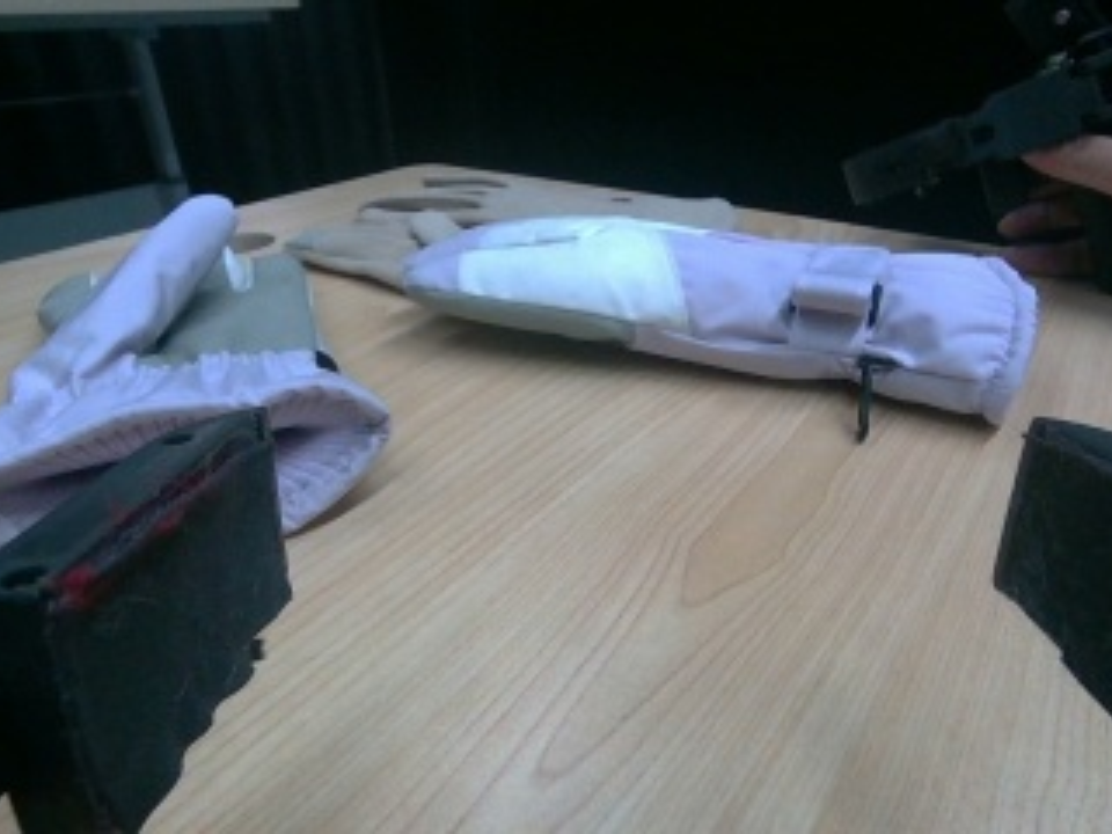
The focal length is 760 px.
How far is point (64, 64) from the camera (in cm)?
135.5
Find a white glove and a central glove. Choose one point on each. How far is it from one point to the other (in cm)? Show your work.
White glove: at (182, 331), depth ≈ 29.2 cm
Central glove: at (908, 324), depth ≈ 26.4 cm
Gap across the image ≈ 27.0 cm
Depth gap = 29.2 - 26.4 = 2.8 cm
Distance = sqrt(gap across the image^2 + depth gap^2) = sqrt(27.0^2 + 2.8^2) = 27.1 cm
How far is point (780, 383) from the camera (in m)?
0.295
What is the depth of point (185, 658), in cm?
7.3
